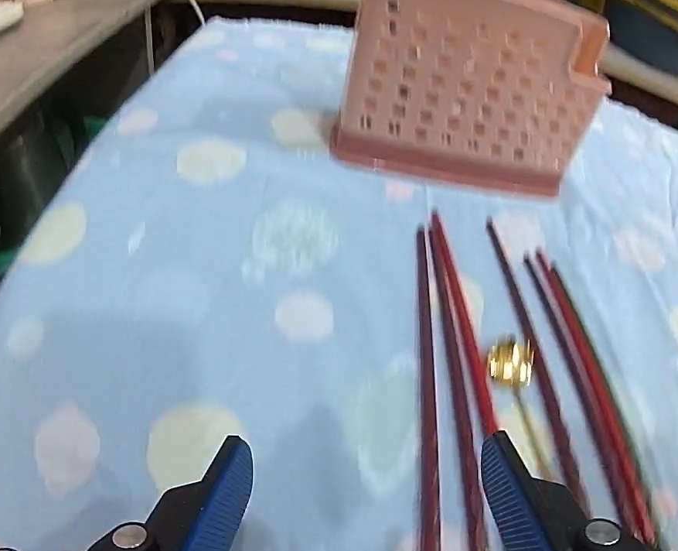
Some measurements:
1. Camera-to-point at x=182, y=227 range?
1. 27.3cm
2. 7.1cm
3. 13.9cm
1.
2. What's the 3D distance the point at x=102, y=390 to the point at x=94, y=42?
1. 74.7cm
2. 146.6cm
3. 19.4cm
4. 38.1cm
4.
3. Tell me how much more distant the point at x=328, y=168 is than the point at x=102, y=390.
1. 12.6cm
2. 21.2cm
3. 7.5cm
1.
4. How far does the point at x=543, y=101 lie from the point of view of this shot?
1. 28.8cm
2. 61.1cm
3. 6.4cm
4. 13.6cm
1.
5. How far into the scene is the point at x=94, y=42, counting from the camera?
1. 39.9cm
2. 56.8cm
1.
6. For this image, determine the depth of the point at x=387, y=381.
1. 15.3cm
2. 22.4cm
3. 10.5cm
2.
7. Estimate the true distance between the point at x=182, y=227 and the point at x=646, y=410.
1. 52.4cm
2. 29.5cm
2.
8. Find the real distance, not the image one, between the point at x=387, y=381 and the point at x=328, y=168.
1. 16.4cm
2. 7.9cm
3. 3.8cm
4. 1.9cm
1.
